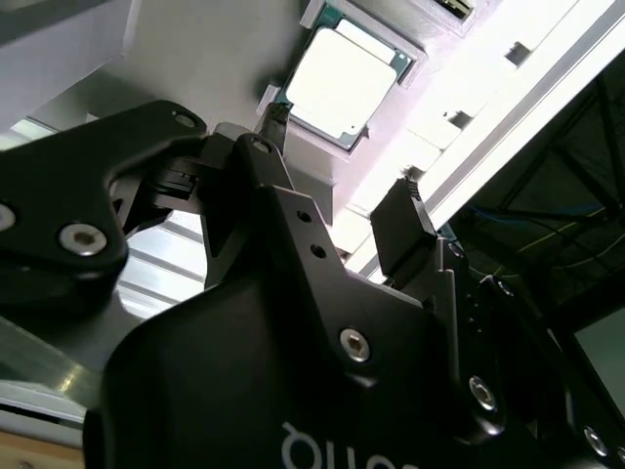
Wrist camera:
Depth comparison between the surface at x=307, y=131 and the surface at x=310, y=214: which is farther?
the surface at x=307, y=131
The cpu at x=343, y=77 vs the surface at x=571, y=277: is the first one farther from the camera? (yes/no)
No.
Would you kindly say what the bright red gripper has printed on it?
The gripper is actually black rather than red, and it has pale lettering on it.
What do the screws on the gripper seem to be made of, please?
Silvery metal, it seems.
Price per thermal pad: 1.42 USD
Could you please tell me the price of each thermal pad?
Each thermal pad is priced at 1.42 USD.
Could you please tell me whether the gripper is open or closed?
It is open.
